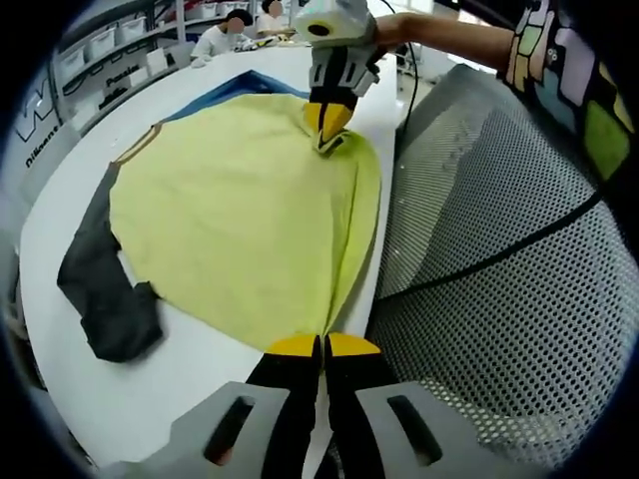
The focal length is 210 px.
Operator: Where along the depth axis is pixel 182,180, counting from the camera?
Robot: Somewhere near 19.4 centimetres.
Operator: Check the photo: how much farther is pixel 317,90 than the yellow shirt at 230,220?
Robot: Pixel 317,90 is 3.3 centimetres farther back.
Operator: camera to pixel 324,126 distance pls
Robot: I'd say 21.0 centimetres.
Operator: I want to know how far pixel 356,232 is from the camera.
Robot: The camera is 17.2 centimetres from pixel 356,232.
